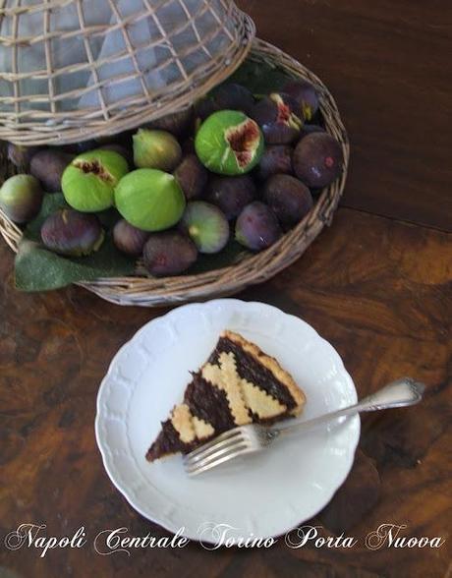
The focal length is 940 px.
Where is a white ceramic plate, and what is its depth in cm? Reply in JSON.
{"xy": [241, 482], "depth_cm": 68.1}
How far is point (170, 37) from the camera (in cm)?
72.7
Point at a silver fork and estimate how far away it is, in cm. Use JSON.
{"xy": [268, 434], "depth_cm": 68.5}
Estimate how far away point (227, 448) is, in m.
0.680
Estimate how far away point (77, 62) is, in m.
0.718
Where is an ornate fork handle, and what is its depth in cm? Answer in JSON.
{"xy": [368, 403], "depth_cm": 68.7}
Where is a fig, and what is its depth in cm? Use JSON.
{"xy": [149, 200], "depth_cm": 72.9}
